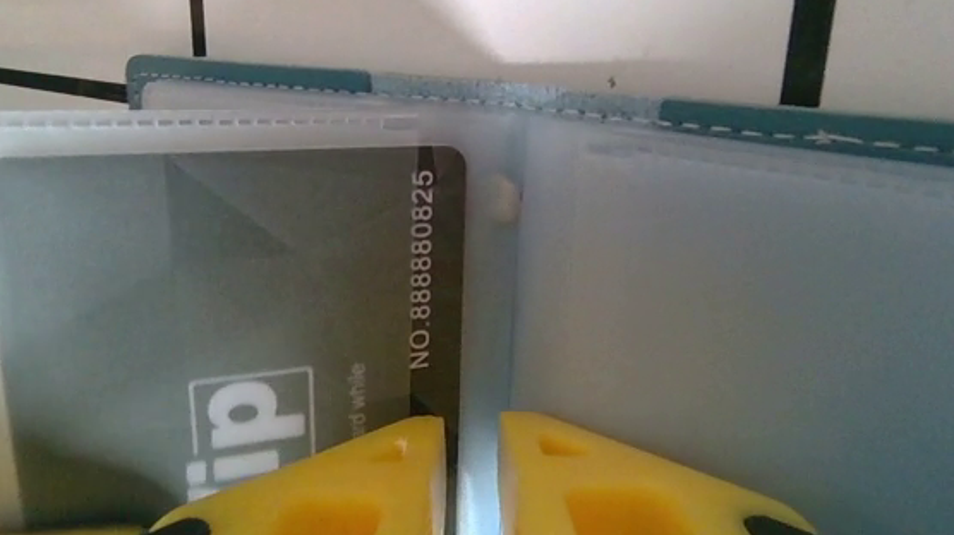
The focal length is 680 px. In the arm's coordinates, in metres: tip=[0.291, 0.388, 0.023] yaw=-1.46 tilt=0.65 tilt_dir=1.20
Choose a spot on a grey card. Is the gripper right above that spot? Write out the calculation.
Grey card: at (220, 295)
Spot straight below the gripper: (474, 449)
Offset right in the image: about -0.018 m
Offset up in the image: about 0.025 m
Image right, in the arm's axes = (cos(yaw), sin(yaw)) = (cos(-1.46), sin(-1.46)) = (0.111, -0.994)
Image up, in the arm's axes = (-sin(yaw), cos(yaw)) = (0.994, 0.111)
Move = offset right * image right + offset up * image up = -0.018 * (0.111, -0.994) + 0.025 * (0.994, 0.111) = (0.023, 0.021) m
Target = tip + move = (0.291, 0.388) + (0.023, 0.021) = (0.314, 0.409) m
Distance to move = sqrt(0.023^2 + 0.021^2) = 0.031 m
Lined up (within 0.02 m)? 0.031 >= 0.02, so no
